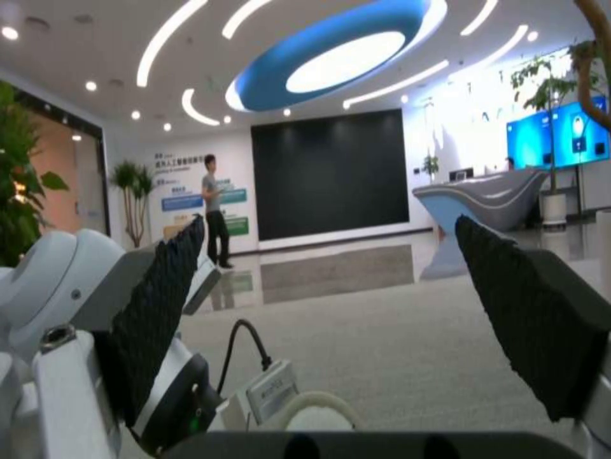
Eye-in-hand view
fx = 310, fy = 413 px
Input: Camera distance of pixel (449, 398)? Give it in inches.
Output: 55 inches
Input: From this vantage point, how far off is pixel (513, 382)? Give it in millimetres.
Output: 1426 millimetres
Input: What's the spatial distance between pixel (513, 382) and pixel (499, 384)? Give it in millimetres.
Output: 67 millimetres
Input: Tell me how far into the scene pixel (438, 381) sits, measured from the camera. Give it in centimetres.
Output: 153 centimetres
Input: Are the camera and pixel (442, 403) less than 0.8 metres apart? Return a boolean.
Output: false
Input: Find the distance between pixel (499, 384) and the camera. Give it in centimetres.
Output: 142 centimetres
